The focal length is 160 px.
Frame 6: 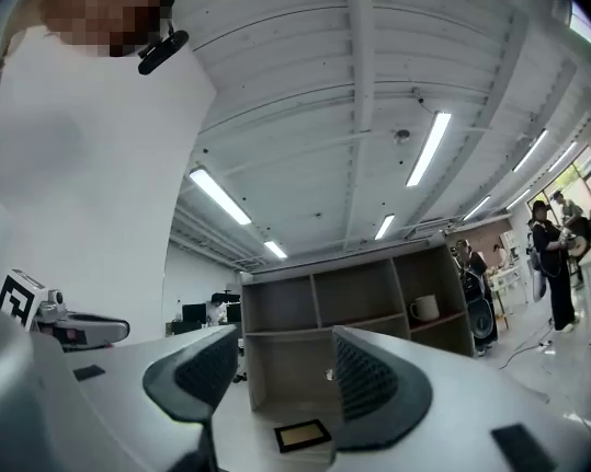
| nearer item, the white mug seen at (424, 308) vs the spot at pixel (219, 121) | The white mug seen at (424, 308). |
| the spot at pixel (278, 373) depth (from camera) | 61.6 centimeters. |
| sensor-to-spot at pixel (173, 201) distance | 58.2 centimeters. |
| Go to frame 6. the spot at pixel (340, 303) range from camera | 68.8 centimeters. |
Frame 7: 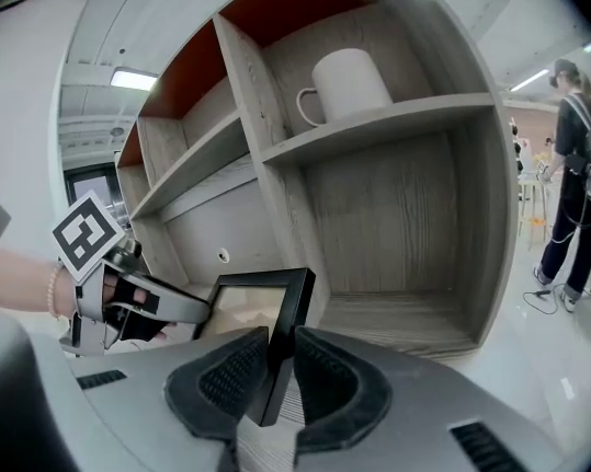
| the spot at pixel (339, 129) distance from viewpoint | 14.1 centimeters. |
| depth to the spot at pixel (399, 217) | 25.9 centimeters. |
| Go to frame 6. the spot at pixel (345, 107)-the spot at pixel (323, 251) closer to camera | The spot at pixel (345, 107). |
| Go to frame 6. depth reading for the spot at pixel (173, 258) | 321.0 centimeters. |
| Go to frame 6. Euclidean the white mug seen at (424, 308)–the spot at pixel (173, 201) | 108.5 centimeters. |
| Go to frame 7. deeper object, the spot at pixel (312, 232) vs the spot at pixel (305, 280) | The spot at pixel (312, 232). |
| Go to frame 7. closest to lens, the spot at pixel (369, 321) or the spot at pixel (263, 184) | The spot at pixel (263, 184). |
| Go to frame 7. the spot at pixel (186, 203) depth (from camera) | 44.9 centimeters. |
